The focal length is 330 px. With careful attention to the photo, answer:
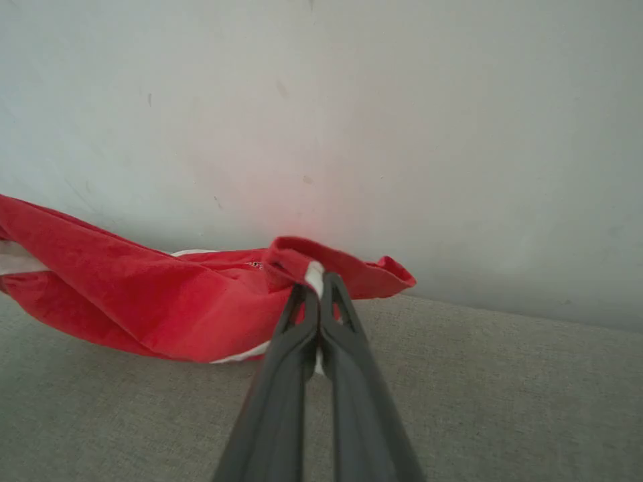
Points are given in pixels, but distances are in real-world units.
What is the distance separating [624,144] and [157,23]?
340 mm

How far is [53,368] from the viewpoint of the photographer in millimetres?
257

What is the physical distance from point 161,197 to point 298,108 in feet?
0.795

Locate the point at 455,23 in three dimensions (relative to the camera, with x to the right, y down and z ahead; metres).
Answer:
(0.078, -0.128, 0.191)

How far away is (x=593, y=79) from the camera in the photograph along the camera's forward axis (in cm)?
18.9

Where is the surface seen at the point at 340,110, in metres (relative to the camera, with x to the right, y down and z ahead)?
(0.014, -0.101, 0.254)

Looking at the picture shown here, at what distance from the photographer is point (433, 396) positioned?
0.216m

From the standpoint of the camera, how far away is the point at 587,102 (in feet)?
0.652

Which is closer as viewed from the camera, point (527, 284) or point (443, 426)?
point (443, 426)

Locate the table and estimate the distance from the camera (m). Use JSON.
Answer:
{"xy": [495, 402], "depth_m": 0.209}

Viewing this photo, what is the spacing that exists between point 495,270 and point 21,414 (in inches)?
16.24

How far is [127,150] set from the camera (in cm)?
37.0

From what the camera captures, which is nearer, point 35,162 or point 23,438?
point 23,438

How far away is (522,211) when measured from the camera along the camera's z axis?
27.0 centimetres

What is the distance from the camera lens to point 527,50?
19.0cm

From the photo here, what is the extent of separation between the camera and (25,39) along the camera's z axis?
0.296 metres

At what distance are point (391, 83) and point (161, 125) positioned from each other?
22.9 centimetres

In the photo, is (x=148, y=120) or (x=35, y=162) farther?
(x=35, y=162)
